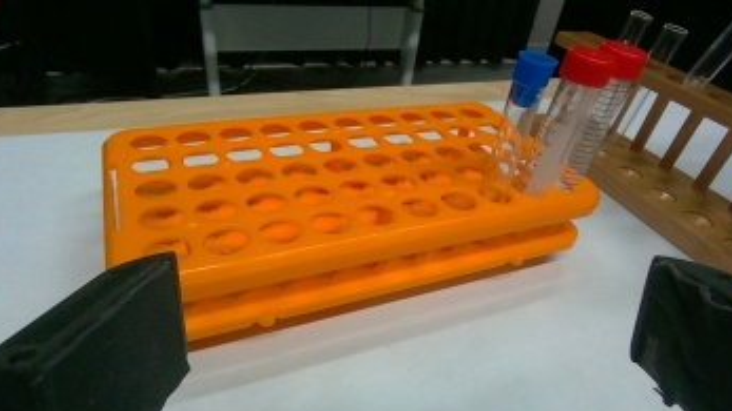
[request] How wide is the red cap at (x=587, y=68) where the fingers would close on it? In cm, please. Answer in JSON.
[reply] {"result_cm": 2.0}
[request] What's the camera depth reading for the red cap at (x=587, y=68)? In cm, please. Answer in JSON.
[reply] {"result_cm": 19.0}
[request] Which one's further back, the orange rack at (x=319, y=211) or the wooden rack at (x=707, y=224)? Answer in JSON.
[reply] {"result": "wooden rack"}
